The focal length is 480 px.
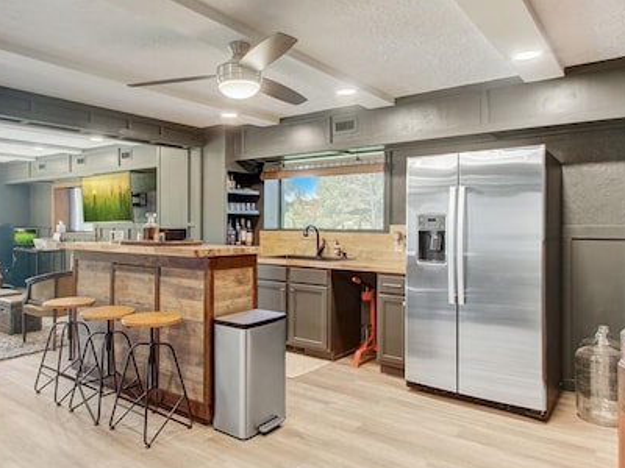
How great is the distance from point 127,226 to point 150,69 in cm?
429

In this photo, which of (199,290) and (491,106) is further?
(491,106)

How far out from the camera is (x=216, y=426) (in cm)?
316

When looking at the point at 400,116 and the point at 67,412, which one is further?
the point at 400,116

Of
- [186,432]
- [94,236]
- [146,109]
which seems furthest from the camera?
[94,236]

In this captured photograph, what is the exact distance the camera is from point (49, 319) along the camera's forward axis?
6089 millimetres

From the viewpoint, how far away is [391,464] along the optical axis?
2.84 m

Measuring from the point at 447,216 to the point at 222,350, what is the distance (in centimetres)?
201

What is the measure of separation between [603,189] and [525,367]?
1.62m

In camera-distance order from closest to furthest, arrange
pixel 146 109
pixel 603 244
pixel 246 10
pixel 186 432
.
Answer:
pixel 246 10 < pixel 186 432 < pixel 603 244 < pixel 146 109

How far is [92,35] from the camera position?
2.92 meters

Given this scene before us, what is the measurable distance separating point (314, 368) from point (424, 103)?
2683 millimetres

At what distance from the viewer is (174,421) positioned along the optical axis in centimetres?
323

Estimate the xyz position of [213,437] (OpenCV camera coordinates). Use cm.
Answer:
(-64, 130, 305)

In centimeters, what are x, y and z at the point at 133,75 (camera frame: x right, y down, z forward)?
(-148, -131, 377)

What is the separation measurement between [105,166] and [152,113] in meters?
2.67

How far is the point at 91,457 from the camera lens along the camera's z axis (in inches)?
106

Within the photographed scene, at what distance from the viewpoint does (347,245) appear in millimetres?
5496

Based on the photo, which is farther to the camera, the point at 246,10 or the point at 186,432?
the point at 186,432

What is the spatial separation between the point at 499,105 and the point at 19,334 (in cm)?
570

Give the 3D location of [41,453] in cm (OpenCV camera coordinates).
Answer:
(-160, 130, 270)

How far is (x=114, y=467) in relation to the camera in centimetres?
260

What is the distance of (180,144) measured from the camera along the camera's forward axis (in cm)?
571
